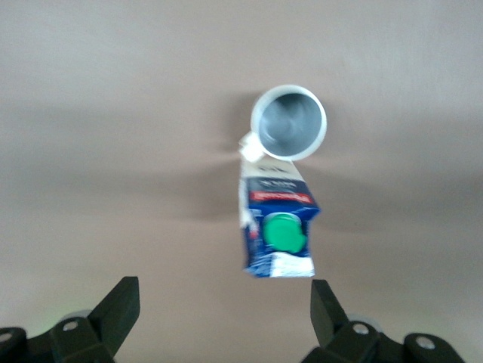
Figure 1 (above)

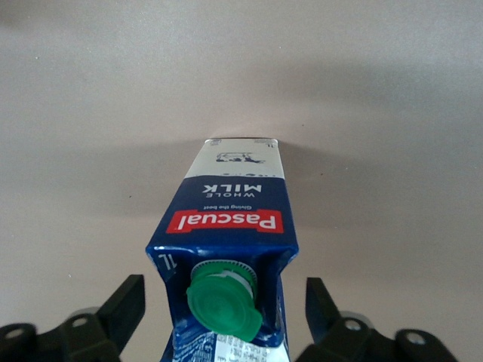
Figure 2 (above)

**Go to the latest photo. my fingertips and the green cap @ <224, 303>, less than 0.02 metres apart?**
no

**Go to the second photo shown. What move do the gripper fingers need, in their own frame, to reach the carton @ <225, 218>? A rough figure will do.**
right by 0.00 metres, up by 0.05 metres and back by 0.01 metres

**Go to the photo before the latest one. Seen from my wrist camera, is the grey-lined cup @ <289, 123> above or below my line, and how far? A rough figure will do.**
up by 0.13 metres

